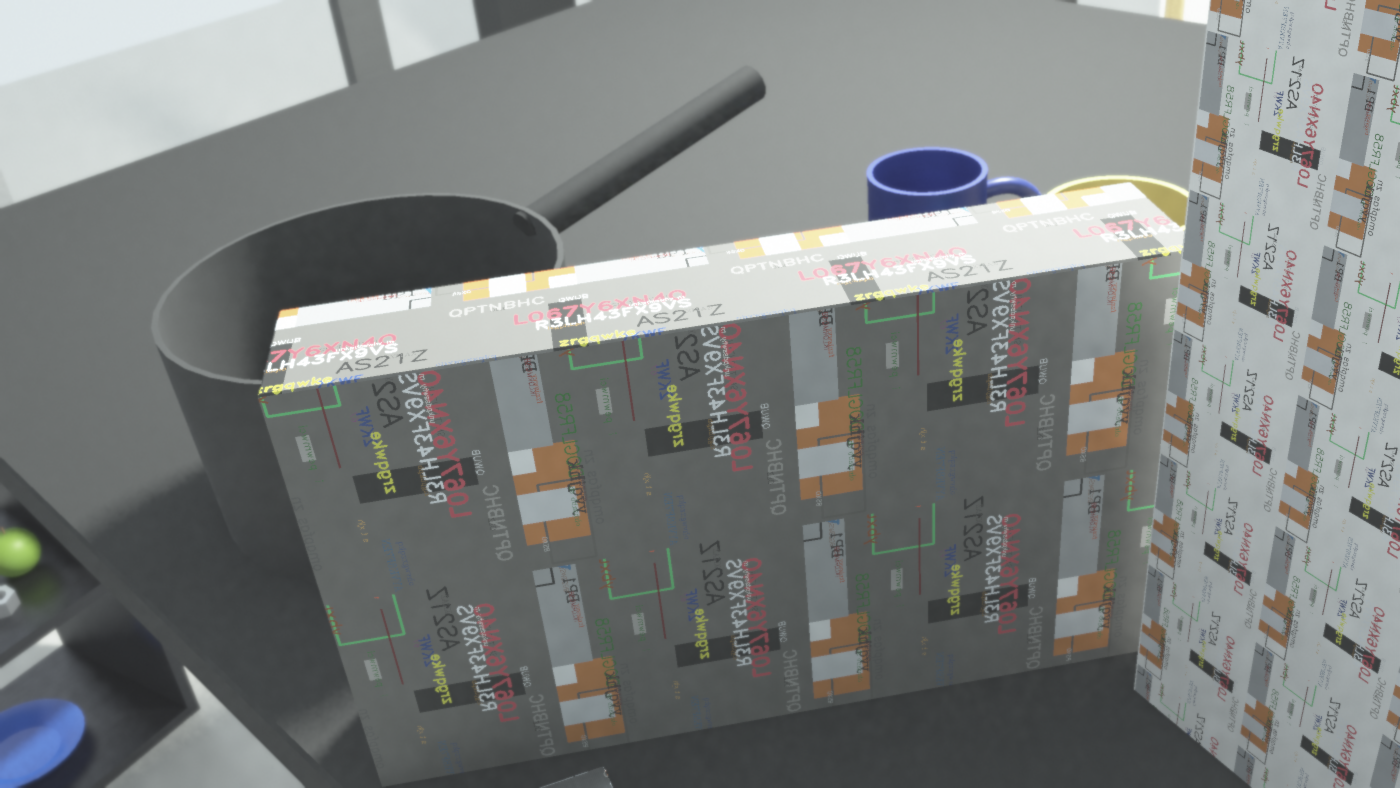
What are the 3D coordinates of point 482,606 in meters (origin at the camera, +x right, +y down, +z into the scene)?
(-0.079, 0.077, 0.486)

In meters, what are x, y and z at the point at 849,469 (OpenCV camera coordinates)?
(0.054, 0.027, 0.478)

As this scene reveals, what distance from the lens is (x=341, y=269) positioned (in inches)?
29.52

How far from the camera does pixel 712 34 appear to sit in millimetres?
1313

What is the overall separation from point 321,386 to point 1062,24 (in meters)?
0.991

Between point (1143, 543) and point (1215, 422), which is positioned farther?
point (1143, 543)

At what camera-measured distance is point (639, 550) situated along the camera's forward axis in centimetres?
48.3

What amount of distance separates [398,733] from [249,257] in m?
0.313

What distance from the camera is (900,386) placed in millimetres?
463

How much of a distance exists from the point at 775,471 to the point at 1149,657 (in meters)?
0.170

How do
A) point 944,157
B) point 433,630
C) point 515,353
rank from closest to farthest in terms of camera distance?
point 515,353 → point 433,630 → point 944,157

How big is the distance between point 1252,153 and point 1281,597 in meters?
0.149

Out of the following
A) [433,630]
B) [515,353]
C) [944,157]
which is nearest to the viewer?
[515,353]

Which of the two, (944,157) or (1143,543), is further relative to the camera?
(944,157)

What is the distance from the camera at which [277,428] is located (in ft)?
1.428

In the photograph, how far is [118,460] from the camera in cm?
74.9

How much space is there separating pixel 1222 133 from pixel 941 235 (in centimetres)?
10.9

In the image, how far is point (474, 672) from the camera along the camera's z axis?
0.501 meters

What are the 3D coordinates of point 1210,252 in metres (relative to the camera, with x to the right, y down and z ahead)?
(0.160, -0.044, 0.418)

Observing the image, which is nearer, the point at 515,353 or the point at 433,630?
the point at 515,353

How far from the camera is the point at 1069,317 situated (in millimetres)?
459

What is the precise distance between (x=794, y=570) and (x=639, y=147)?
317 mm

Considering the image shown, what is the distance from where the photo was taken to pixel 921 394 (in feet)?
1.530
